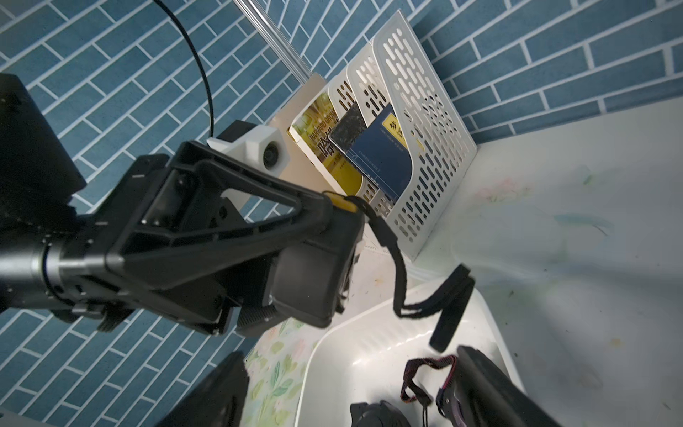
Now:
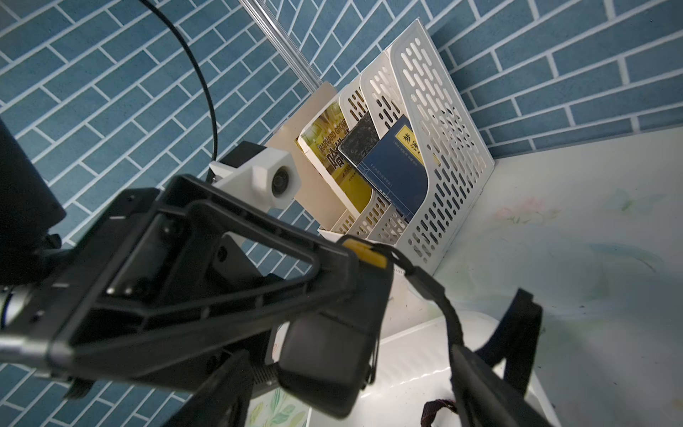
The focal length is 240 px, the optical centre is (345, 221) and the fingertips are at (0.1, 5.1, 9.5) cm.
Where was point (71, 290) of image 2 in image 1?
[111, 224]
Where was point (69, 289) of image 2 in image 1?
[109, 225]
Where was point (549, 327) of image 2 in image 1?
[516, 290]
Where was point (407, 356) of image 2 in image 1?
[392, 324]
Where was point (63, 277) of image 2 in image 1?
[101, 218]
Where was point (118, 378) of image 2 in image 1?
[149, 288]
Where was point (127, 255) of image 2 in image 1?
[154, 197]
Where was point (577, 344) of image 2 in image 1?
[538, 302]
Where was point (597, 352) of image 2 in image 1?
[553, 307]
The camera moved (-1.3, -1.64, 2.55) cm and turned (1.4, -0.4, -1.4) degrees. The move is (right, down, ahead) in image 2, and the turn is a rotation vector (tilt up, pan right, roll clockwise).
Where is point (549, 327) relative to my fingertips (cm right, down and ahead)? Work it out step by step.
In image 1: (516, 290)
Lens distortion: small
Corrected for the turn = (516, 290) rotated by (-1.4, 0.4, 1.4) degrees = (518, 301)
Shift in x = 518 - 549 = -31 px
Pixels from centre = 518 - 345 = 173 px
Depth = (focal length * move right - pixels from centre * move ahead) / shift = (240 * (-1.3) - 173 * 2.55) / (-31) = (-312 - 441.15) / (-31) = -753.15 / (-31) = 24.3 cm
Right of the camera ~ 20.7 cm
Down from the camera ~ 10.1 cm
Offset = (right, down, depth) - fingertips = (20.7, 10.1, 24.3) - (0.1, 5.1, 9.5) = (20.6, 5.0, 14.8) cm
Between the fingers? no
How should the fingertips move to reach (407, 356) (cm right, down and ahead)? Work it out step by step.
In image 1: (392, 324)
Lens distortion: small
Corrected for the turn = (392, 324) rotated by (-1.4, 0.4, 1.4) degrees = (392, 332)
Shift in y = 332 - 356 = -24 px
Pixels from centre = 332 - 221 = 111 px
Depth = (focal length * move down - pixels from centre * move ahead) / shift = (240 * (-1.64) - 111 * 2.55) / (-24) = (-393.6 - 283.05) / (-24) = -676.65 / (-24) = 28.2 cm
Right of the camera ~ 7.3 cm
Down from the camera ~ 14.8 cm
Offset = (right, down, depth) - fingertips = (7.3, 14.8, 28.2) - (0.1, 5.1, 9.5) = (7.2, 9.7, 18.7) cm
Between the fingers? no
